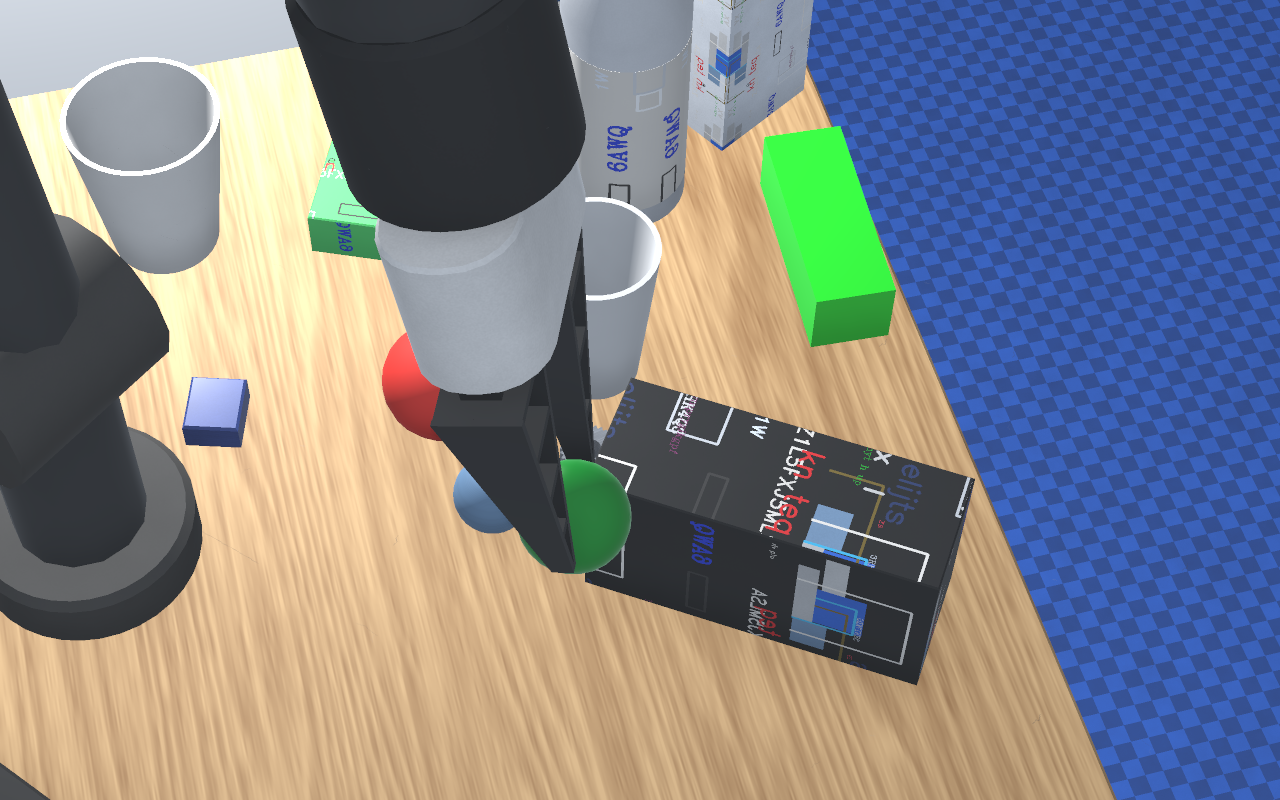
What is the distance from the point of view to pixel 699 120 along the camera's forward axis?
1353mm

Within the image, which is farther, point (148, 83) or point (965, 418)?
point (965, 418)

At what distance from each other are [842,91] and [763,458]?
159.2 centimetres

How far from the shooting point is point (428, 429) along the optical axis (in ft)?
3.959

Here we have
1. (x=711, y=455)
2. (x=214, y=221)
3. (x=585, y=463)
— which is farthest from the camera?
(x=214, y=221)

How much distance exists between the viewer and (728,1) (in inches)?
49.62

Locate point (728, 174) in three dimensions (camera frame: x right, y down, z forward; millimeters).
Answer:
(50, -128, 1346)

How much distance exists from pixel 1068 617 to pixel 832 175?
42.44 inches

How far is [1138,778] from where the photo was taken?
217.8 cm

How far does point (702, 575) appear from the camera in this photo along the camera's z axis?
3.756 feet

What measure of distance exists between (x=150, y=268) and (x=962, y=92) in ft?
5.032

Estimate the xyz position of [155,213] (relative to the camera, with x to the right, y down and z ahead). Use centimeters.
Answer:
(-25.4, -9.8, 124.4)

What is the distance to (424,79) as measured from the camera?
62.3 centimetres

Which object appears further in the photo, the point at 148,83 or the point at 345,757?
the point at 148,83

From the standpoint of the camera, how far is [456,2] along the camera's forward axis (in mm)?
613

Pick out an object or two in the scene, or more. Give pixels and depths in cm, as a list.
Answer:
- box (782, 530): 110.1 cm

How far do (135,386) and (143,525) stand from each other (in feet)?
0.381

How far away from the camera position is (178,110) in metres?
1.279
